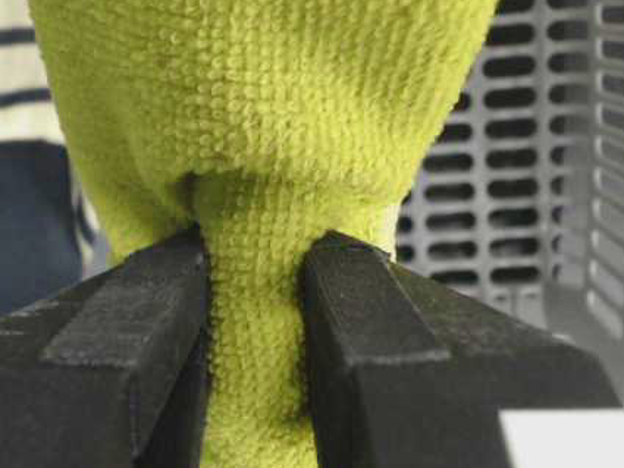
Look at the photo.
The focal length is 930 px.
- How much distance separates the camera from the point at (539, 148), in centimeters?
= 44.9
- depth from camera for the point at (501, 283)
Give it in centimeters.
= 48.2
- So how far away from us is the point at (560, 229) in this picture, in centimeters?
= 46.5
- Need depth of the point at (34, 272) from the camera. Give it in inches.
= 13.8
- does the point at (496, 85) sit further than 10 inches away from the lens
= Yes
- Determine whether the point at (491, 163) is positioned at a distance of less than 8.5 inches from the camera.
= No
